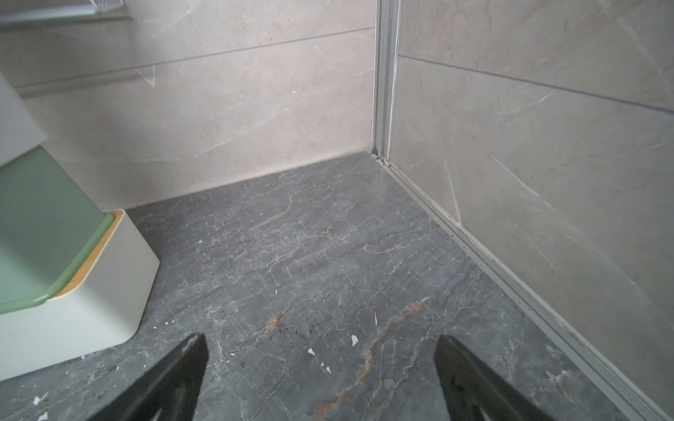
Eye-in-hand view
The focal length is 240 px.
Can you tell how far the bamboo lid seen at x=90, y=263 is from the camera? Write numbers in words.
Twenty-four centimetres
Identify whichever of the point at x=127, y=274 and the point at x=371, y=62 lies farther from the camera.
The point at x=371, y=62
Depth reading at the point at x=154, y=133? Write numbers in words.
Forty-seven centimetres
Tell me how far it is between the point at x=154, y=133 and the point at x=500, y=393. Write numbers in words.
Fifty-nine centimetres
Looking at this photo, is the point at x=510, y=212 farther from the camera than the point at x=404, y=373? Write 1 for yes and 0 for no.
1
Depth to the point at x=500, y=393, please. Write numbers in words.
Six centimetres
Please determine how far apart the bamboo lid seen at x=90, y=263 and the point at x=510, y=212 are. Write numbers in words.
Fifty centimetres
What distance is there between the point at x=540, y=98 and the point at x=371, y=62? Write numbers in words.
Thirty-two centimetres
